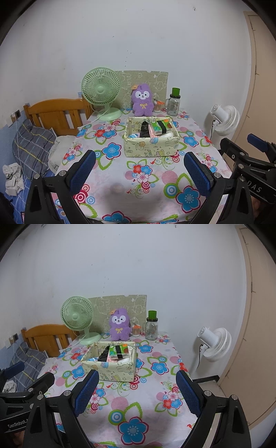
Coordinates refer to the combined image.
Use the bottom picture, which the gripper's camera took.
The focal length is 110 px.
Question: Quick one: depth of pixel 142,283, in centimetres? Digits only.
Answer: 64.3

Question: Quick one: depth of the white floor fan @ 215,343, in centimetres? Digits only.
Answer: 62.5

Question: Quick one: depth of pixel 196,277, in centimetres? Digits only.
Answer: 59.9

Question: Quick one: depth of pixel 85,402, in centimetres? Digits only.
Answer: 7.5

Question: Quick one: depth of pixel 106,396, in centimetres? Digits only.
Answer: 32.7

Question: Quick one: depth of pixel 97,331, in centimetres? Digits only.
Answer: 80.5

